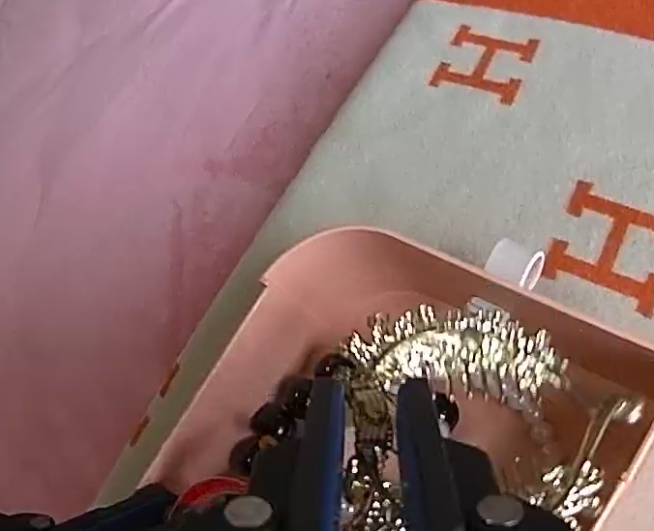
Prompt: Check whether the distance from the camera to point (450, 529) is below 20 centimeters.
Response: yes

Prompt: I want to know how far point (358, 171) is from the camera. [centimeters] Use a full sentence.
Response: Point (358, 171) has a depth from the camera of 26.8 centimeters.

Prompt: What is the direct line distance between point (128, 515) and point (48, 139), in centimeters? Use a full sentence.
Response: The vector from point (128, 515) to point (48, 139) has a length of 63.5 centimeters.

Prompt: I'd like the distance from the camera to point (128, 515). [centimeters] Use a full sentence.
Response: From the lens, point (128, 515) is about 17.1 centimeters away.

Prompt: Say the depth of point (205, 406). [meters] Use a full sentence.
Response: The estimated depth of point (205, 406) from the camera is 0.195 meters.

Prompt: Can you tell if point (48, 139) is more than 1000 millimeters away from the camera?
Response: no

